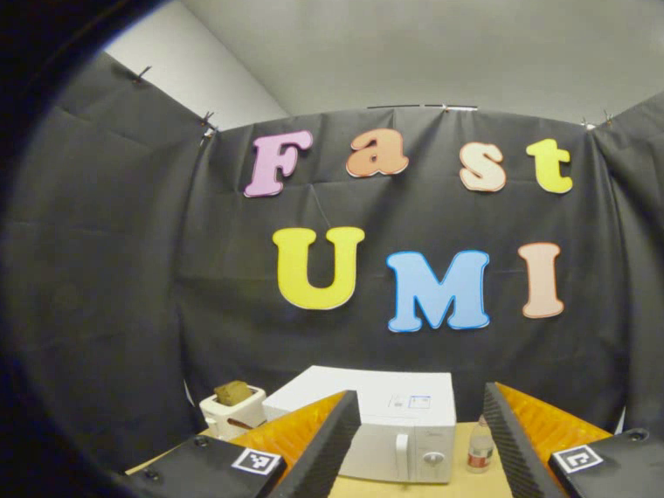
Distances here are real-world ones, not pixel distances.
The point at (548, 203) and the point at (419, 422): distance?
1043 millimeters
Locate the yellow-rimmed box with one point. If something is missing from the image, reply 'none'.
none
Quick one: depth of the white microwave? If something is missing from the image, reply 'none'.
436 millimeters
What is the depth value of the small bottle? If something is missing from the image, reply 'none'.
399 millimeters
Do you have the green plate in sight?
no
